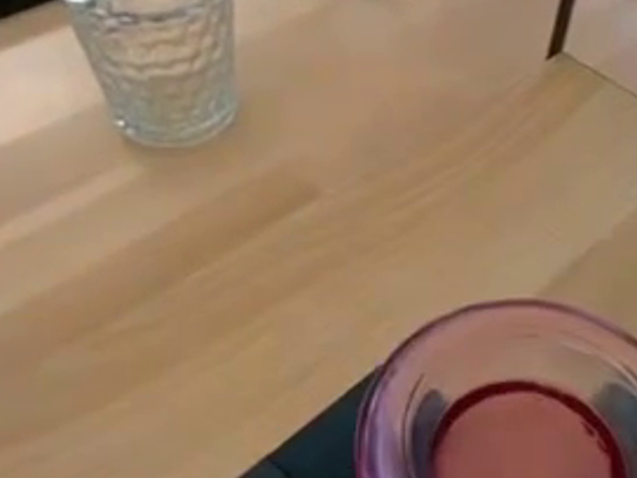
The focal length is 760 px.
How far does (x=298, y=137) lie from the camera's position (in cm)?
38.5

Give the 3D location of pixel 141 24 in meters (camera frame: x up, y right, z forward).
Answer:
(0.088, -0.070, 0.328)

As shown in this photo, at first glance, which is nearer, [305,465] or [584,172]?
[305,465]

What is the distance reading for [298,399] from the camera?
242mm

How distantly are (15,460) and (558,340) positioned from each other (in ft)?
0.64

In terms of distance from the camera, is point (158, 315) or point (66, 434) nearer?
point (66, 434)

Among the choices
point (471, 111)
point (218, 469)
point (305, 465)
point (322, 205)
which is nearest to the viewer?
point (305, 465)

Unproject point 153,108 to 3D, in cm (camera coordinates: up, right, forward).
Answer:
(5.9, -7.3, 36.1)

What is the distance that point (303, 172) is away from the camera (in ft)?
1.21

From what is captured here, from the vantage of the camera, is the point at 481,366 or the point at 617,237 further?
the point at 617,237

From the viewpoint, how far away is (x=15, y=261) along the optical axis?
13.29 inches

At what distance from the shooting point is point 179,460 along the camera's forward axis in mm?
230

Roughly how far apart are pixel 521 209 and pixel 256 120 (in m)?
0.16

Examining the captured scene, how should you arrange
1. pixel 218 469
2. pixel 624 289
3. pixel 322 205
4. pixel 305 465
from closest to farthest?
pixel 305 465 < pixel 218 469 < pixel 624 289 < pixel 322 205

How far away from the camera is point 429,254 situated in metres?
0.28

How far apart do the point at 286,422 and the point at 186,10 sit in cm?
18.4

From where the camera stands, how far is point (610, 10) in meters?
0.46

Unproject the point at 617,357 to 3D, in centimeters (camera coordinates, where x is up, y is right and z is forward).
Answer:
(-1.2, 3.1, 7.5)

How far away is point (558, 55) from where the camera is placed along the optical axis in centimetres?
35.3

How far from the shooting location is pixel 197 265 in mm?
331

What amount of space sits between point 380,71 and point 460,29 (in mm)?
65

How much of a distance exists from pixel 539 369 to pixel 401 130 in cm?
31.8

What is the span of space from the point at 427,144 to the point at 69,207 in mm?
162
